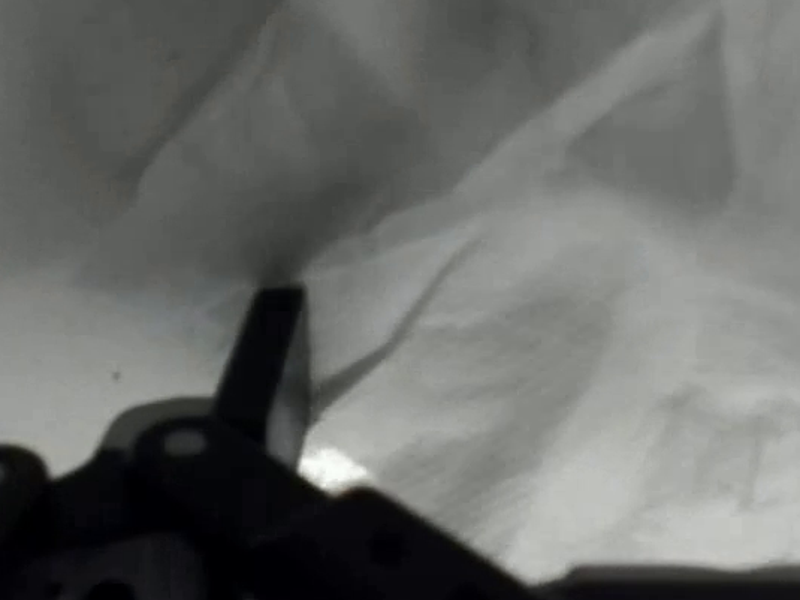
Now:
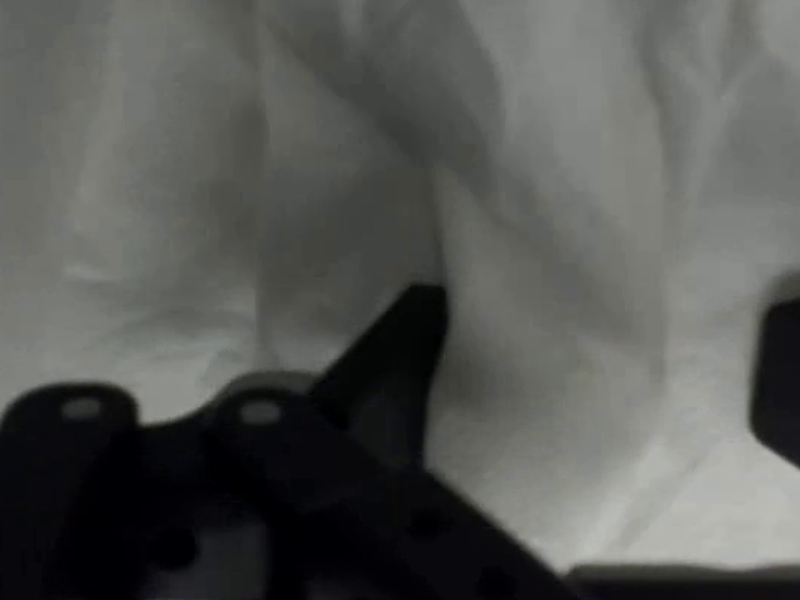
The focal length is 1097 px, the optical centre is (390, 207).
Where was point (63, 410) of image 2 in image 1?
on the gripper
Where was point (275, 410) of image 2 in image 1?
on the gripper
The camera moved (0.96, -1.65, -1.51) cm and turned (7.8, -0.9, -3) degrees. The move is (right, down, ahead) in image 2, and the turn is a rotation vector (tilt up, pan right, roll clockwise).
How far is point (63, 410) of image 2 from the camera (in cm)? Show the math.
In image 1: it moves with the camera, so can't triangulate
Depth ≈ 11.6 cm
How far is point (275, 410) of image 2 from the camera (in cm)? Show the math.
In image 1: it moves with the camera, so can't triangulate
Depth ≈ 11.9 cm
